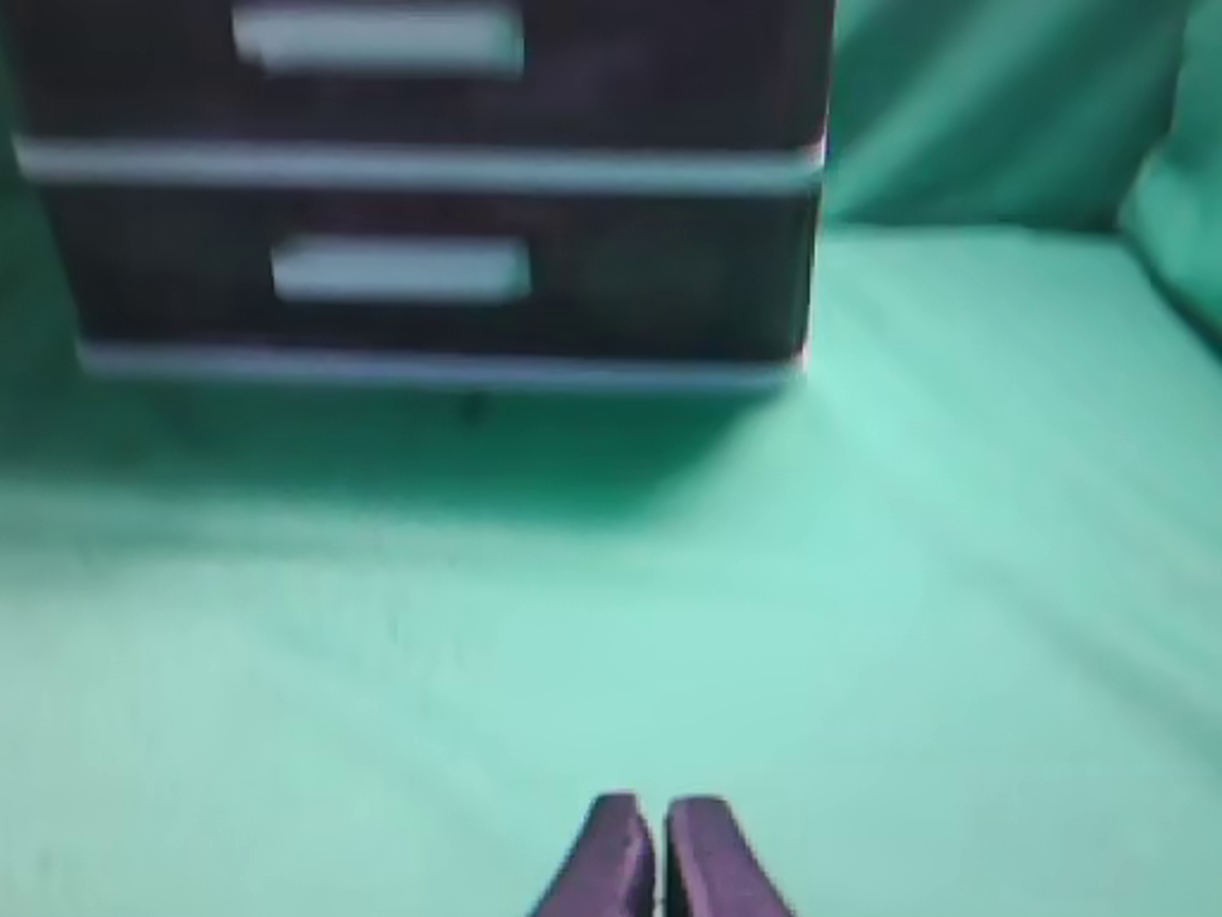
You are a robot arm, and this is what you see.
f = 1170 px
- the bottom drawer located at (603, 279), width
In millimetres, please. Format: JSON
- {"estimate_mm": 72}
